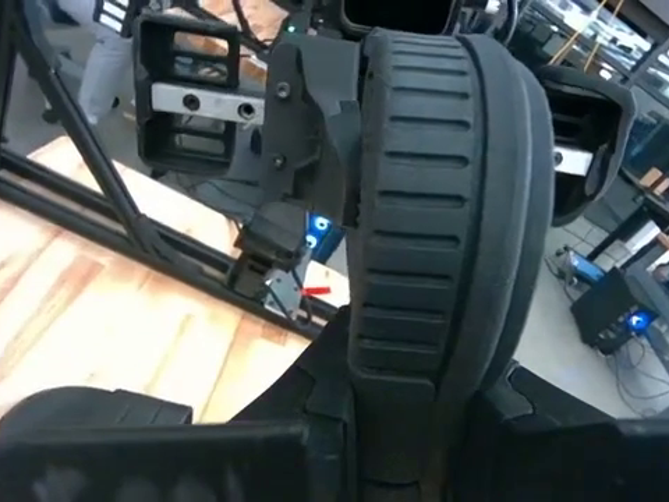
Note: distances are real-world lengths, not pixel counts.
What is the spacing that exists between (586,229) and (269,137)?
520.8 centimetres

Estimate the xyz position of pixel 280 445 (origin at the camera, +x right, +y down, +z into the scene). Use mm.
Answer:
(-4, 15, 36)

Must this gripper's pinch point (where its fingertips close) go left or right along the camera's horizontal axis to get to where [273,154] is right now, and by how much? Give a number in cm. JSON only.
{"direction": "left", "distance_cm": 3.9}

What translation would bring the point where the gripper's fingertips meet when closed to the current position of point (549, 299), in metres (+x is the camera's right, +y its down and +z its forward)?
(1.716, 0.368, 3.453)

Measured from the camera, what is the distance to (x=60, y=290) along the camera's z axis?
53.9 centimetres

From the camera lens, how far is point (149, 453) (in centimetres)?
3.6

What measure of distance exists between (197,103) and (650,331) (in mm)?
3833

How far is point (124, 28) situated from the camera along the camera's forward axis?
1543 millimetres

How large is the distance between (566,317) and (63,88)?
12.162 ft

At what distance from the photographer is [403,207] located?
64mm

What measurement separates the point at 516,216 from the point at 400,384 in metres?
0.031

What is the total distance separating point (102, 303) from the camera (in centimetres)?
55.6

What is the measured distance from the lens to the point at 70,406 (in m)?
0.420

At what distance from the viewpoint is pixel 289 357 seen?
0.635 metres

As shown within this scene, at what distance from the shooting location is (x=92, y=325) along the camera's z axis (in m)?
0.527

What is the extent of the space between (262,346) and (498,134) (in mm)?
595

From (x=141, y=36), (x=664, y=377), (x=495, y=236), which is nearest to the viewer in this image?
(x=495, y=236)

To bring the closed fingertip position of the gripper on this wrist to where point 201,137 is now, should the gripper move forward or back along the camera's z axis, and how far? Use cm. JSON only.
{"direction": "forward", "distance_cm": 7.6}

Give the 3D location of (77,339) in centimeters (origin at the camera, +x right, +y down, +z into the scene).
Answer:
(-27.8, 9.6, 50.6)

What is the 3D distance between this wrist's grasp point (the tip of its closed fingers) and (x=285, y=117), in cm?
9.6

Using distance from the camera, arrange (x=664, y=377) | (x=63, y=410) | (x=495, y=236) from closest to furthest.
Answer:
(x=495, y=236), (x=63, y=410), (x=664, y=377)

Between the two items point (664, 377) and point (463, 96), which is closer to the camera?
point (463, 96)

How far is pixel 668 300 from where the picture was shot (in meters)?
3.071

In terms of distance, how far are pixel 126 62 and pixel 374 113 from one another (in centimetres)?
184.0

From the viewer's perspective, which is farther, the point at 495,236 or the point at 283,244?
the point at 283,244

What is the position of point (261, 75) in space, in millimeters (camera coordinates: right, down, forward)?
(-28, -68, 179)

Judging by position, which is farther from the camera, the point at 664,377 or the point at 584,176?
the point at 664,377
